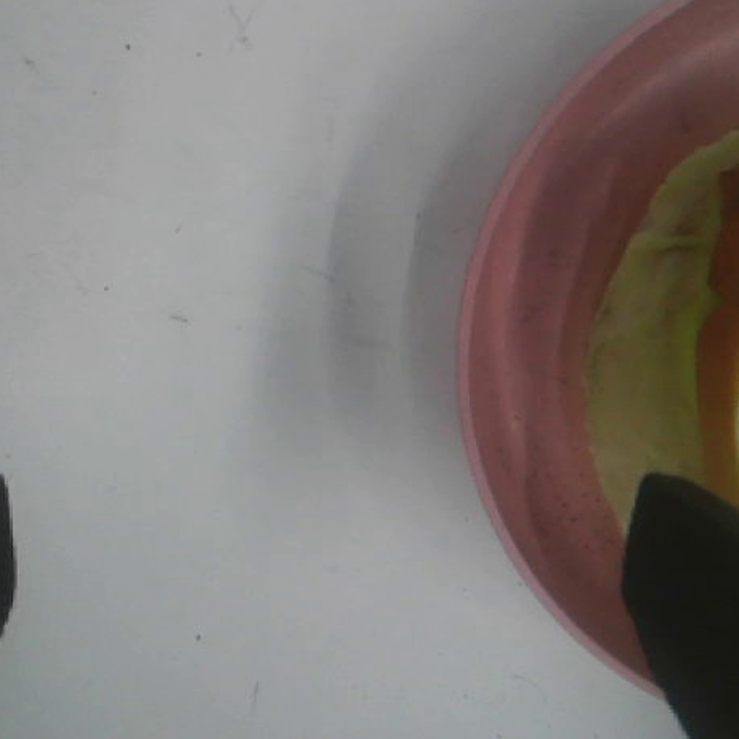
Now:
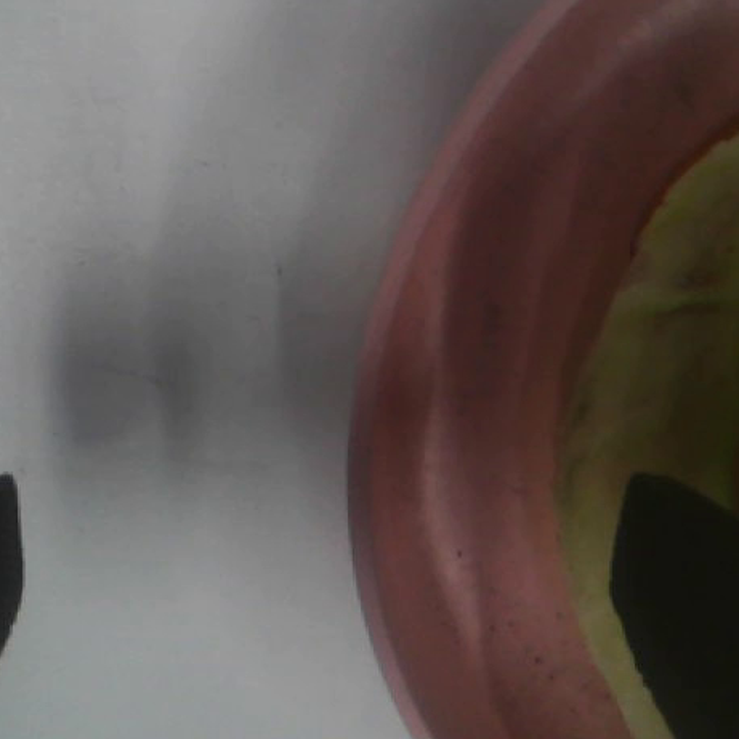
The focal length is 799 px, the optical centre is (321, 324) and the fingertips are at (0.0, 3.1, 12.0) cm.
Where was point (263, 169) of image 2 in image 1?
[415, 150]
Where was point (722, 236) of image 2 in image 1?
[699, 203]
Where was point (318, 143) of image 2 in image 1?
[451, 137]
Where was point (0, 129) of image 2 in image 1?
[263, 111]
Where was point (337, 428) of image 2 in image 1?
[447, 325]
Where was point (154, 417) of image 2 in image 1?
[327, 303]
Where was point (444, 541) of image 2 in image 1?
[508, 407]
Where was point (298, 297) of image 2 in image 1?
[428, 235]
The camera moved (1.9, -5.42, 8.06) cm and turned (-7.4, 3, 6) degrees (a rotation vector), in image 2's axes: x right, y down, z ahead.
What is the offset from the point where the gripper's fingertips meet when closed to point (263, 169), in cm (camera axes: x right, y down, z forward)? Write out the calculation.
Same point in image 1: (415, 150)
Lens distortion: small
Corrected for the turn = (415, 150) rotated by (7.4, -3, -6) degrees = (351, 32)
Shift in y = 32 − 169 = -137 px
Pixels from centre = 32 − 324 = -292 px
Depth = (focal length × move down − pixels from centre × move ahead) / shift = (799 × (-5.42) − (-292) × 8.06) / (-137) = (-4330.58 − (-2353.52)) / (-137) = -1977.06 / (-137) = 14.4 cm
Right of the camera = (x − centre x) × depth / focal length = (263 − 321) × 14.4 / 799 = -1.0 cm
Down from the camera = (y − centre y) × depth / focal length = (169 − 324) × 14.4 / 799 = -2.8 cm
Offset = (right, down, depth) − fingertips = (-1.0, -2.8, 14.4) − (0.0, 3.1, 12.0) = (-1.0, -5.9, 2.4) cm
If I closed now, would that point be between the fingertips? no
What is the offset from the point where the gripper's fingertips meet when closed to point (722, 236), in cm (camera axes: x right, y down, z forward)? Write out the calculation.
Same point in image 1: (699, 203)
Lens distortion: small
Corrected for the turn = (699, 203) rotated by (7.4, -3, -6) degrees = (640, 61)
Shift in y = 61 − 236 = -175 px
Pixels from centre = 61 − 324 = -263 px
Depth = (focal length × move down − pixels from centre × move ahead) / shift = (799 × (-5.42) − (-263) × 8.06) / (-175) = (-4330.58 − (-2119.78)) / (-175) = -2210.8 / (-175) = 12.6 cm
Right of the camera = (x − centre x) × depth / focal length = (722 − 321) × 12.6 / 799 = 6.3 cm
Down from the camera = (y − centre y) × depth / focal length = (236 − 324) × 12.6 / 799 = -1.4 cm
Offset = (right, down, depth) − fingertips = (6.3, -1.4, 12.6) − (0.0, 3.1, 12.0) = (6.3, -4.5, 0.6) cm
If I closed now, would that point be between the fingertips? no
